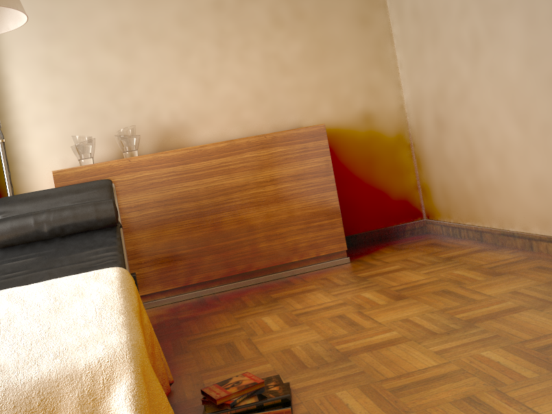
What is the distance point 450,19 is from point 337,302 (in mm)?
1878

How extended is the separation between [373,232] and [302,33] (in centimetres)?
150

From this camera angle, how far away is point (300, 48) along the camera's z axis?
420cm

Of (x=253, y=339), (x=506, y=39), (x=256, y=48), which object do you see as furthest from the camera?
(x=256, y=48)

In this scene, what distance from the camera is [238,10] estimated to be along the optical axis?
4.08 m

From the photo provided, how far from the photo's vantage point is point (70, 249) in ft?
8.98

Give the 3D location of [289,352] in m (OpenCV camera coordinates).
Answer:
(0.05, 0.57, 2.43)

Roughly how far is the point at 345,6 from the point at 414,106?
0.87 m

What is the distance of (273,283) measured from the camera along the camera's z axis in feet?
12.1

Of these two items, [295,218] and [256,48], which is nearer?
[295,218]

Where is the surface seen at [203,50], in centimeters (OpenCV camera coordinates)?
(-49, -106, 403)

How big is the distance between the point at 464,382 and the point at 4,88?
3.20m

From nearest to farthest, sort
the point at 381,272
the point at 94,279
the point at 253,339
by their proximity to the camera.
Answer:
the point at 94,279, the point at 253,339, the point at 381,272

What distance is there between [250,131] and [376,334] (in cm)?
205

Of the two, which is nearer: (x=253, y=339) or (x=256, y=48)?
(x=253, y=339)

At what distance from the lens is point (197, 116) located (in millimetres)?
4045

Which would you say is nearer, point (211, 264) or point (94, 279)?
point (94, 279)

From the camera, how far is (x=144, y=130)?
13.0 ft

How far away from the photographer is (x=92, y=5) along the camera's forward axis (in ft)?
12.6

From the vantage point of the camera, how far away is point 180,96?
401 cm

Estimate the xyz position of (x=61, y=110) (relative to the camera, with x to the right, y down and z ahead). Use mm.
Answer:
(-1386, -625, 3826)

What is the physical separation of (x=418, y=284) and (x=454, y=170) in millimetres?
1148

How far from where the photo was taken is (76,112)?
3.85m
